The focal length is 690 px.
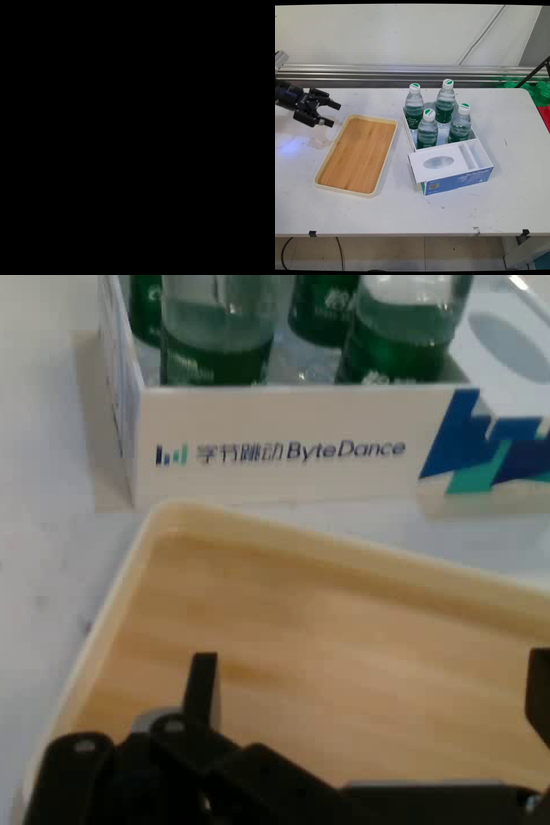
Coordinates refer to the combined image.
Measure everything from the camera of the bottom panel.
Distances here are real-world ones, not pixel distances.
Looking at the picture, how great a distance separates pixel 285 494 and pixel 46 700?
0.623 ft

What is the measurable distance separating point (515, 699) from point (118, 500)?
24.1cm

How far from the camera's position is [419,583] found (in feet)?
1.295

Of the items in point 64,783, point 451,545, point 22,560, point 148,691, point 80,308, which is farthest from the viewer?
point 80,308

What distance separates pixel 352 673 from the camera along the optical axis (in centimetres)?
34.5

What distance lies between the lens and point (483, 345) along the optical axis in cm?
44.9

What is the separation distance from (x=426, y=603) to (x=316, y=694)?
92 mm

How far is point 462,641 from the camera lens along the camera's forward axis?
37.1 cm

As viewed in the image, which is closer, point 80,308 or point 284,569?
point 284,569

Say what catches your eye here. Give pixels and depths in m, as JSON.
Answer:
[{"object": "box", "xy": [276, 446], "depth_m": 0.395}, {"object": "tray", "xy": [356, 642], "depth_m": 0.359}, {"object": "bottles", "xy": [218, 326], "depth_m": 0.340}]

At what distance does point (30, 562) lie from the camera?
0.361 metres

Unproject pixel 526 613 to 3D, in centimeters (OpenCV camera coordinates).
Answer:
(13.8, 3.5, 39.2)

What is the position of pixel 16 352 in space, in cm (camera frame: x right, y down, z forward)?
(-18.6, -14.3, 49.6)

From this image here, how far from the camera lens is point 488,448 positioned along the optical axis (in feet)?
1.435

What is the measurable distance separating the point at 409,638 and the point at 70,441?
0.241 m

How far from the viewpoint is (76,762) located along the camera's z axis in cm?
11.4

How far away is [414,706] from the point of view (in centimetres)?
33.7

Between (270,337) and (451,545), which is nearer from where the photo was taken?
(270,337)
